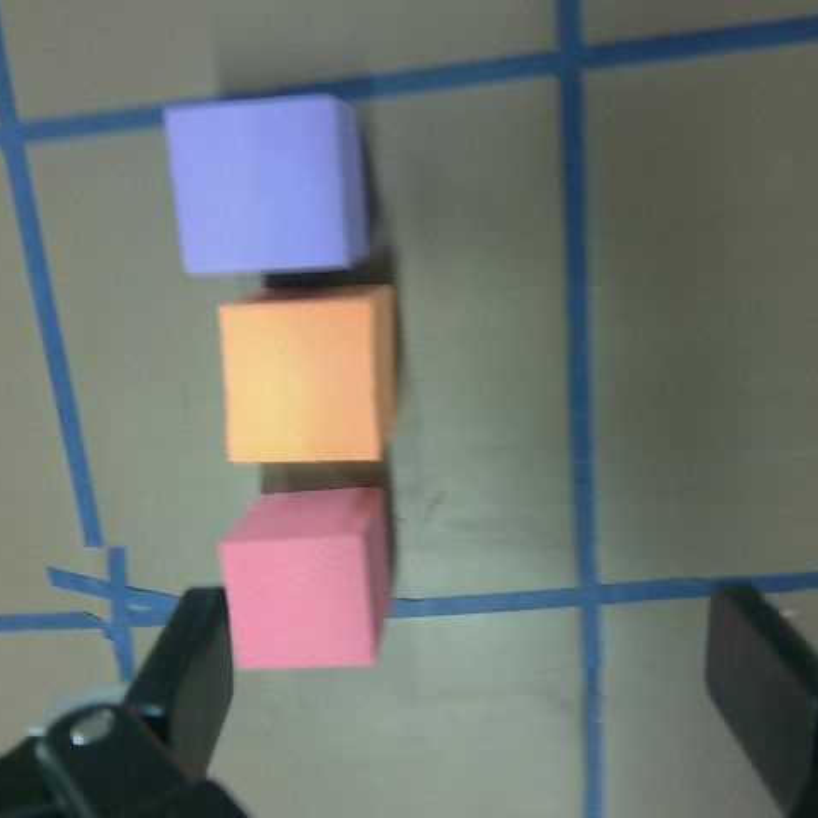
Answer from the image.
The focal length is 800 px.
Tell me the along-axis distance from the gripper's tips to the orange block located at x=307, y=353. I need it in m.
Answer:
Around 0.161m forward.
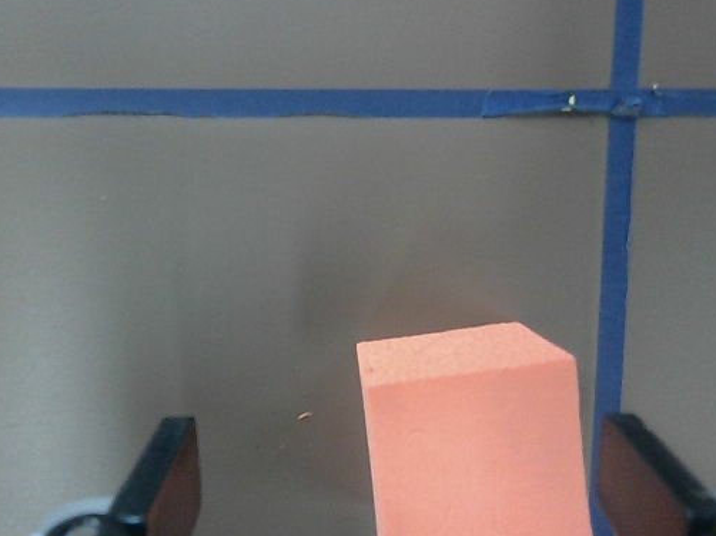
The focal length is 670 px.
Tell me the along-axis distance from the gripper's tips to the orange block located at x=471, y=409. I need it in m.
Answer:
Around 0.023m forward.
